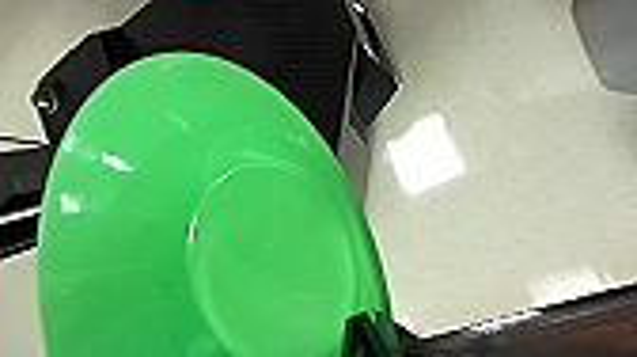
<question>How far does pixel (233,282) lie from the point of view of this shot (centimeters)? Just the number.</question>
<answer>18.2</answer>
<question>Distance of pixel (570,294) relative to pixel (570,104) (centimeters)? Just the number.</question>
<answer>39.2</answer>
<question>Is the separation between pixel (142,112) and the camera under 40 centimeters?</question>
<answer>yes</answer>
